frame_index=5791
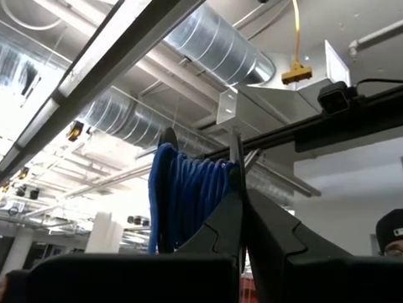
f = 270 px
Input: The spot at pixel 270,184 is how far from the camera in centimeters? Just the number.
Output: 384
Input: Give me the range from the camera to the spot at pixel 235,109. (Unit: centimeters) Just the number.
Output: 208
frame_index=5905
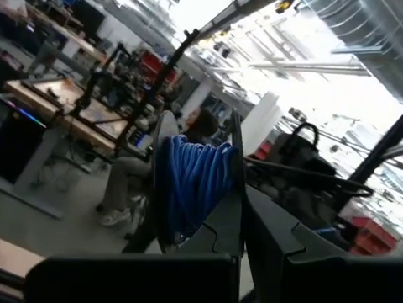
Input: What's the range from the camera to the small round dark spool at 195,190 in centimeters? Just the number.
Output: 12
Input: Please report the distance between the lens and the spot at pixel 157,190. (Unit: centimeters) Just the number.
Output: 12
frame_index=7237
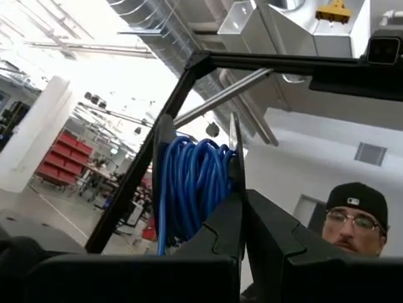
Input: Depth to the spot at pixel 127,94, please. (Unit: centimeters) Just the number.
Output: 503
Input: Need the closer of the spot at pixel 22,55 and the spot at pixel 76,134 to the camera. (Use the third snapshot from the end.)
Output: spot at pixel 22,55
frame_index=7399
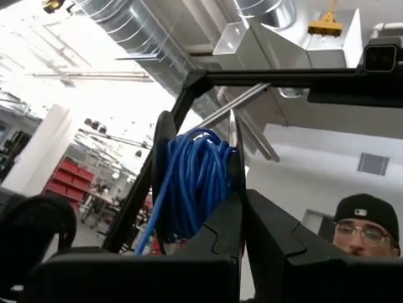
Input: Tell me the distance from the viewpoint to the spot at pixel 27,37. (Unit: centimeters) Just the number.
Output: 446
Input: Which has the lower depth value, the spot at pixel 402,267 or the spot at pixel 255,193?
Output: spot at pixel 402,267
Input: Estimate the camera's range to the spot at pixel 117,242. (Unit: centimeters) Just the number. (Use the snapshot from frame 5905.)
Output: 264
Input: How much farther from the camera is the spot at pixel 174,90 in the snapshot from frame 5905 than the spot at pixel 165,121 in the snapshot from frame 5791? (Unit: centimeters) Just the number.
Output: 255
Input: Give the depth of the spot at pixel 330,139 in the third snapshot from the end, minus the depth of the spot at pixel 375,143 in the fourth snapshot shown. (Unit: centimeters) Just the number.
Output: 132
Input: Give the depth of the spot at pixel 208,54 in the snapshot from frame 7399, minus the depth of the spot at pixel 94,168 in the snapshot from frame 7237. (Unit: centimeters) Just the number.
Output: -221
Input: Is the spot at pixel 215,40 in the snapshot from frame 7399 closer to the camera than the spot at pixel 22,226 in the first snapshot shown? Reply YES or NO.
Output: YES.
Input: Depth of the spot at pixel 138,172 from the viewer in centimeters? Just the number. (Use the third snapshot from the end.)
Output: 233
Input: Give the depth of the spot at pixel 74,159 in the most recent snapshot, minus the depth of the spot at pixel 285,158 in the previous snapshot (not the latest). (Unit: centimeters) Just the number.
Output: 141
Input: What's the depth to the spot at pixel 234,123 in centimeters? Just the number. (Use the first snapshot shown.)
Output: 224
